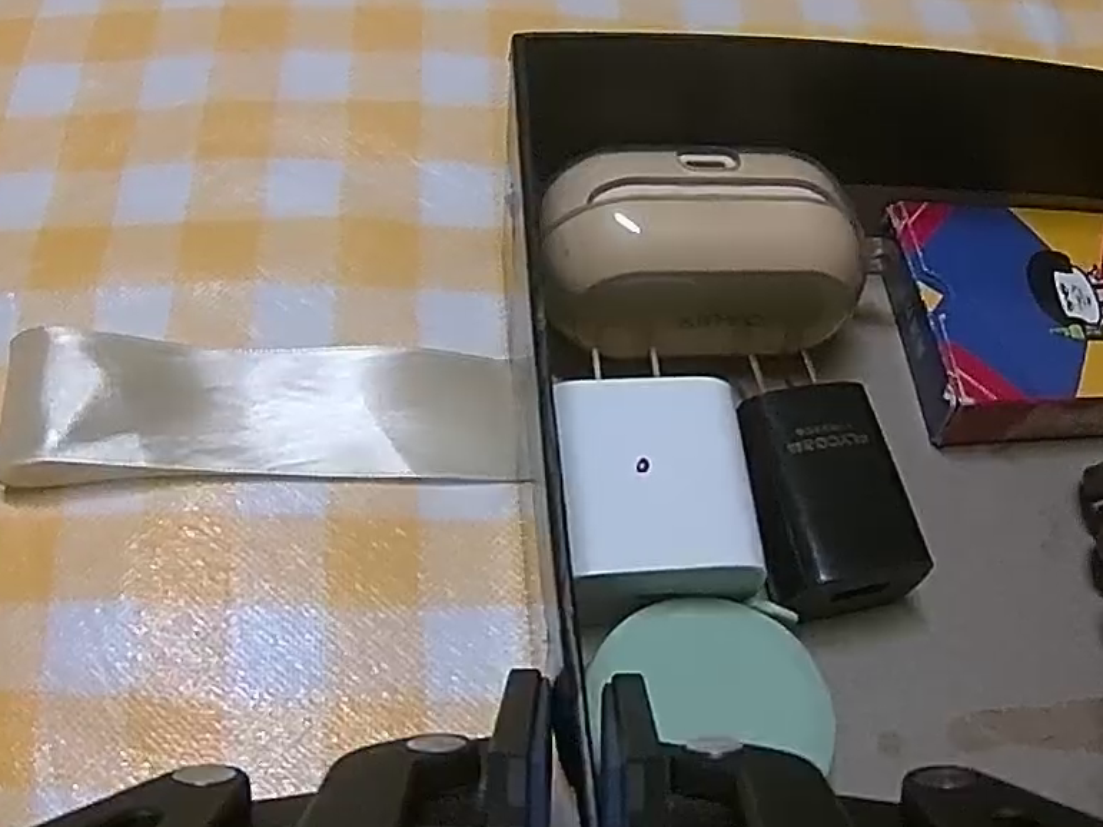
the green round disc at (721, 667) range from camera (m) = 0.197
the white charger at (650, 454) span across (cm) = 3.6
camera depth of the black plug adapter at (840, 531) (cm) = 21.0
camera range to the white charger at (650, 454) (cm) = 20.6
